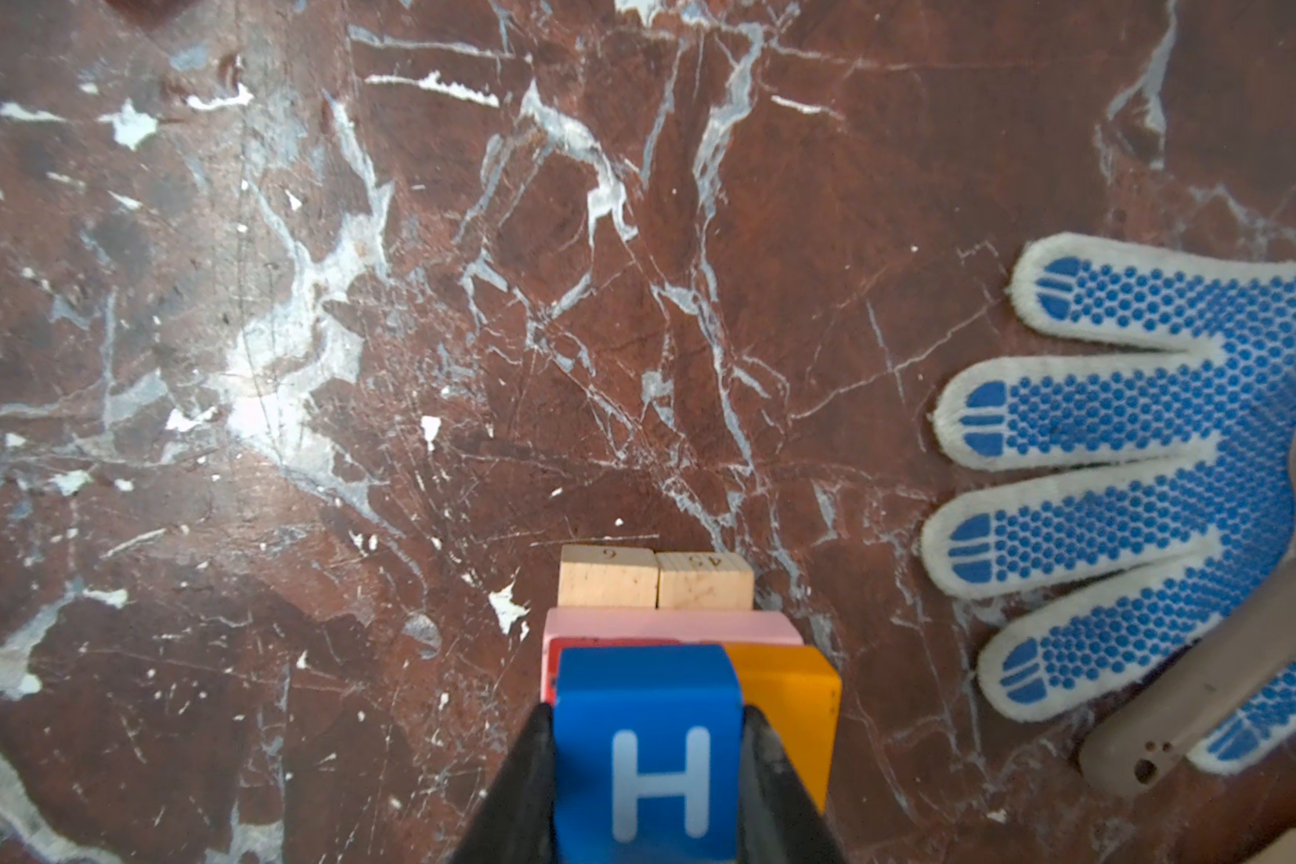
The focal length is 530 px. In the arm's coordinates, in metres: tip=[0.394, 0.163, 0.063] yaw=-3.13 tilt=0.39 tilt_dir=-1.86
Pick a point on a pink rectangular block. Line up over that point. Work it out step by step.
Pink rectangular block: at (629, 625)
Spot straight below the gripper: (633, 729)
Gap right in the picture ≈ 0.003 m
Gap up in the picture ≈ 0.004 m
Picture right, in the arm's axes = (cos(yaw), sin(yaw)) = (cos(-3.13), sin(-3.13)) = (-1.000, -0.012)
Picture up, in the arm's axes = (-sin(yaw), cos(yaw)) = (0.012, -1.000)
Move = gap right × picture right + gap up × picture up = 0.003 × (-1.000, -0.012) + 0.004 × (0.012, -1.000) = (-0.003, -0.004) m
Target = tip + move = (0.394, 0.163) + (-0.003, -0.004) = (0.391, 0.159) m
Distance to move = √((-0.003)² + (-0.004)²) = 0.005 m
Already lined up (within 0.02 m)? 0.005 < 0.02, so yes
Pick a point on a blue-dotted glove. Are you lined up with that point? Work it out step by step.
Blue-dotted glove: at (1188, 416)
Spot straight below the gripper: (633, 729)
Gap right in the picture ≈ 0.167 m
Gap up in the picture ≈ 0.047 m
Picture right, in the arm's axes = (cos(yaw), sin(yaw)) = (cos(-3.13), sin(-3.13)) = (-1.000, -0.012)
Picture up, in the arm's axes = (-sin(yaw), cos(yaw)) = (0.012, -1.000)
Move = gap right × picture right + gap up × picture up = 0.167 × (-1.000, -0.012) + 0.047 × (0.012, -1.000) = (-0.166, -0.049) m
Target = tip + move = (0.394, 0.163) + (-0.166, -0.049) = (0.228, 0.114) m
Distance to move = √((-0.166)² + (-0.049)²) = 0.173 m
Lined up (within 0.02 m)? 0.173 ≥ 0.02, so no
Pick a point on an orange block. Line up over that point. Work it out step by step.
Orange block: at (792, 684)
Spot straight below the gripper: (633, 729)
Gap right in the picture ≈ 0.034 m
Gap up in the picture ≈ 0.000 m
Picture right, in the arm's axes = (cos(yaw), sin(yaw)) = (cos(-3.13), sin(-3.13)) = (-1.000, -0.012)
Picture up, in the arm's axes = (-sin(yaw), cos(yaw)) = (0.012, -1.000)
Move = gap right × picture right + gap up × picture up = 0.034 × (-1.000, -0.012) + 0.000 × (0.012, -1.000) = (-0.034, 0.000) m
Target = tip + move = (0.394, 0.163) + (-0.034, 0.000) = (0.360, 0.163) m
Distance to move = √((-0.034)² + 0.000²) = 0.034 m
Already lined up (within 0.02 m)? 0.034 ≥ 0.02, so no
